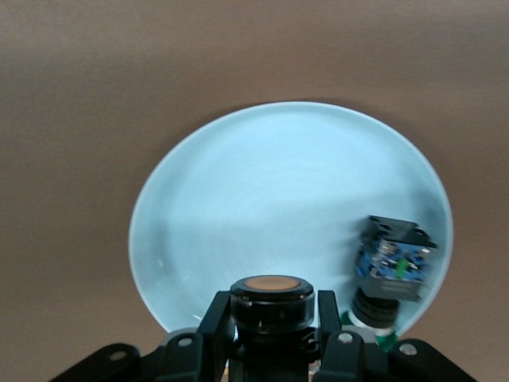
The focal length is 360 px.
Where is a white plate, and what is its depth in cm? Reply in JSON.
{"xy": [273, 187], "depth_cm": 21.2}
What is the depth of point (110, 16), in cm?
17.3
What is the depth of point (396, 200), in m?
0.220
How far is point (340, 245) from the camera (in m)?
0.230
